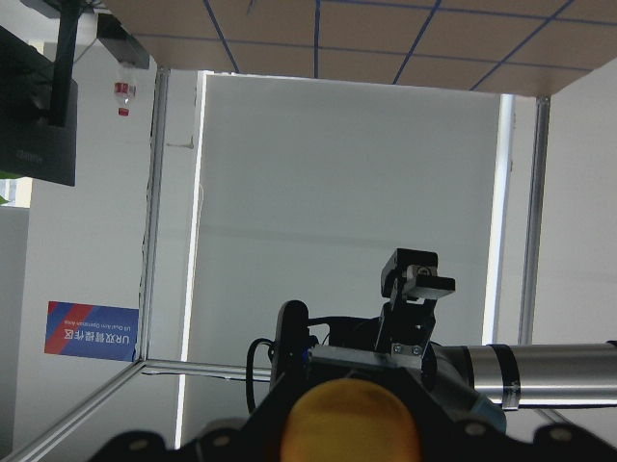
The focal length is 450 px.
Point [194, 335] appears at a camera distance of 2488 millimeters.
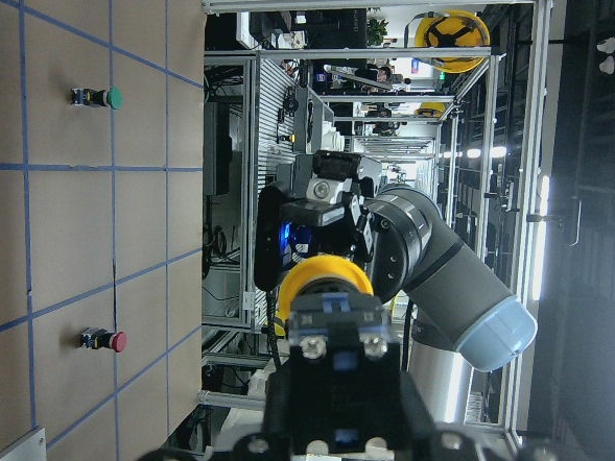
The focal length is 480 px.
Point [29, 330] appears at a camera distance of 773 millimeters.
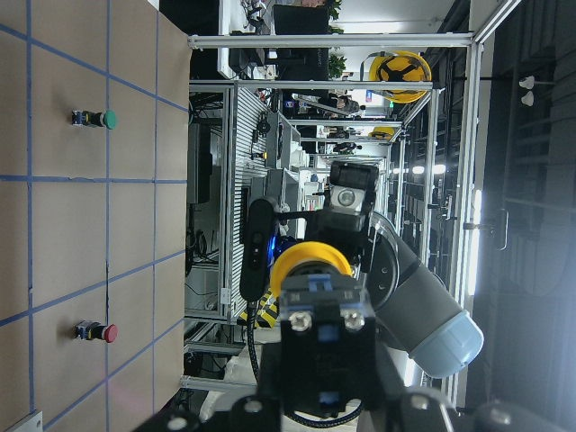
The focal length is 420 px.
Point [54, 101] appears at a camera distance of 782 millimeters.
